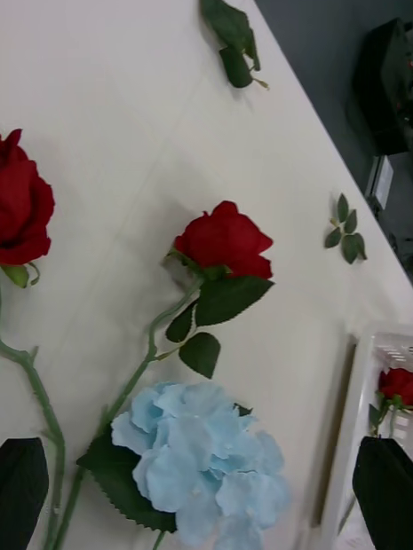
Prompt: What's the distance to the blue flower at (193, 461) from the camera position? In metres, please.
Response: 0.241 metres

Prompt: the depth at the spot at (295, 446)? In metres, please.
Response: 0.479 metres

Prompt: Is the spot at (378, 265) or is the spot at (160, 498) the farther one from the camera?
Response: the spot at (378, 265)

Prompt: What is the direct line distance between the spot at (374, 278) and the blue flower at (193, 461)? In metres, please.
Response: 0.557 metres

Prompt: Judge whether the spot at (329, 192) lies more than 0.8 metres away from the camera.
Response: no

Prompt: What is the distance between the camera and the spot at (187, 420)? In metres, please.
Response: 0.249 metres

